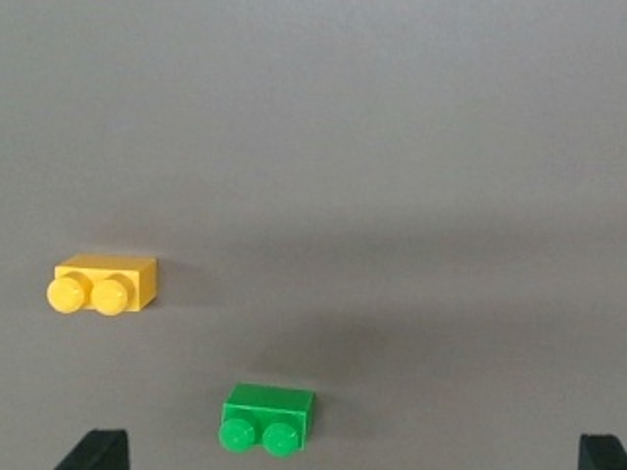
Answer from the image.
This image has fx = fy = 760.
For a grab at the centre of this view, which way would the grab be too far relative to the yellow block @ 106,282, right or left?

Right

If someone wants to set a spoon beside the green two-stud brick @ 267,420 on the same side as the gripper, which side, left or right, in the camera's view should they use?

Right

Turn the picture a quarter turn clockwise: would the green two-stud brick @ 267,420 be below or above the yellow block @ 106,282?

Below

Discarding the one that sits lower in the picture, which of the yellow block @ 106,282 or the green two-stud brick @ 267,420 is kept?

The yellow block

